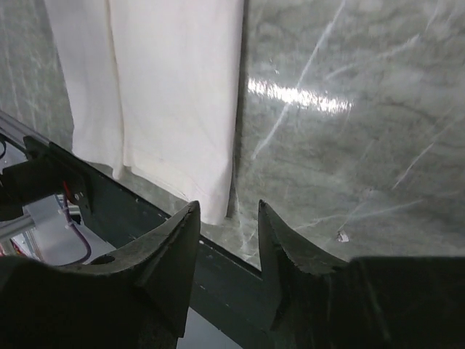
How far is the white cloth at <150, 65> laterally from where the fingertips are? I need it in cm. Say it as you would aloud.
=> seven centimetres left
What is the depth gap between the gripper fingertips and the white cloth at <150, 65>, along the approach direction only? I need it in cm. Say it as you would aloud.
=> fourteen centimetres
